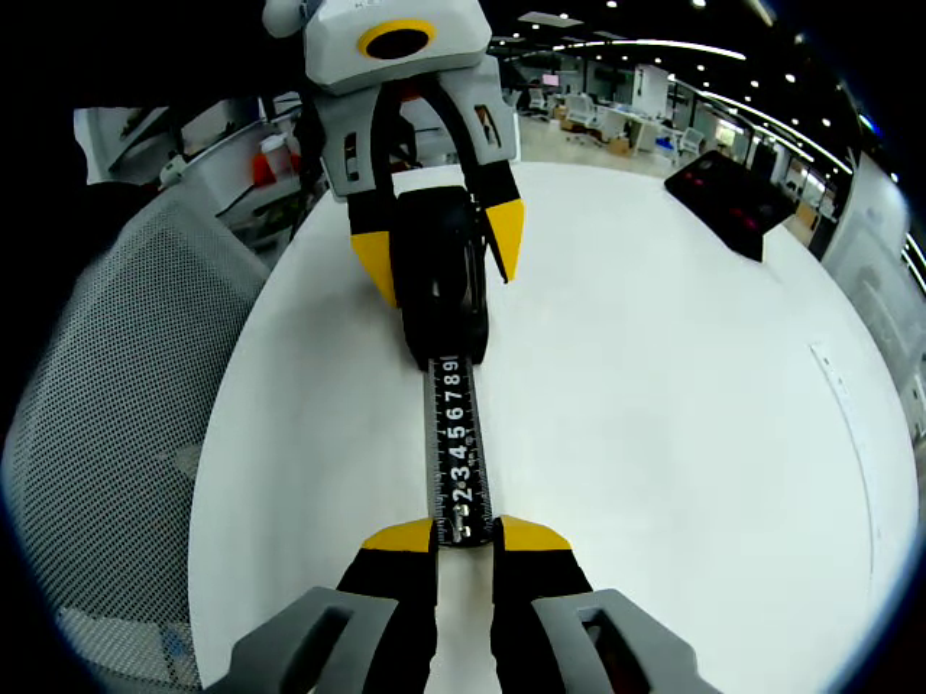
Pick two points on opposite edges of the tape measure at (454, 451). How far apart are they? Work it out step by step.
True size: about 2.4 cm
Edge pixels: (429, 455), (482, 448)
Size in pixels = sqrt((482 - 429)^2 + (455 - 448)^2) = 53 px
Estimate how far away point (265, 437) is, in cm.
15.4
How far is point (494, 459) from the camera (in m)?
0.143
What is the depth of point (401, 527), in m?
0.092
